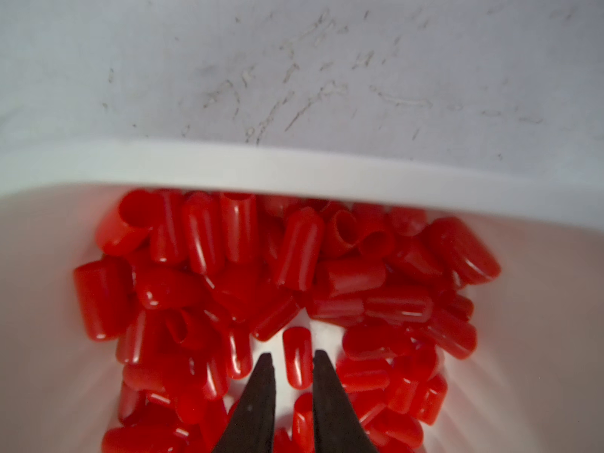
> Depth estimate for the spot at (34, 109), please. In m, please. No need to be exact.
Close to 0.09 m.
> For the log: distance between the spot at (272, 93) and the spot at (60, 375) in m? No need to be exact.
It comes to 0.11 m.
> Report the point-to-point distance between the spot at (136, 279) and the spot at (342, 96). In m, please. No need to be exact.
Estimated: 0.09 m.
> Please estimate how far the spot at (59, 413) lies from the spot at (34, 109). In m, please. No need to be exact.
I'd say 0.10 m.
